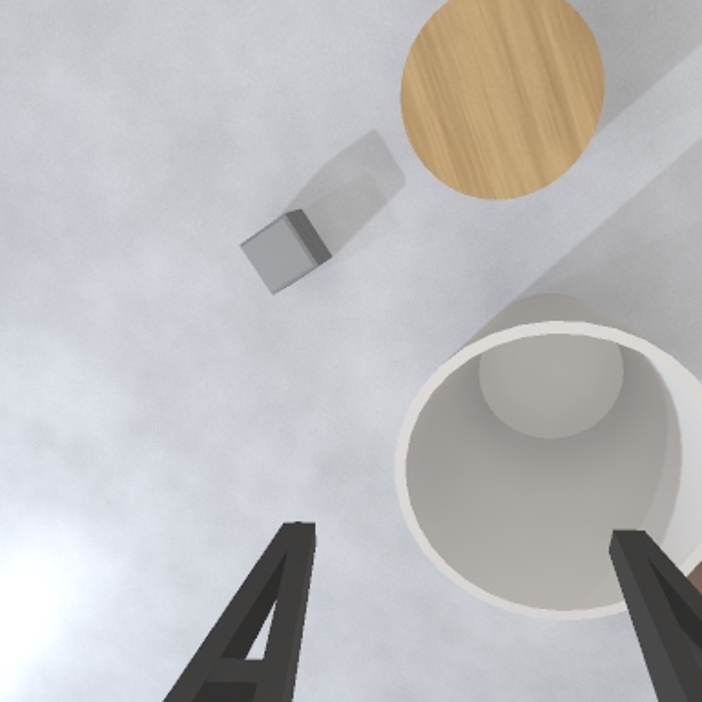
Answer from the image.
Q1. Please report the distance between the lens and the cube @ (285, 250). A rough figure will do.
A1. 244 mm

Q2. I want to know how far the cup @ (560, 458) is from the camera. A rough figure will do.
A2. 243 mm

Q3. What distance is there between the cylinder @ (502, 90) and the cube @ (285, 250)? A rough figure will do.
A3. 94 mm

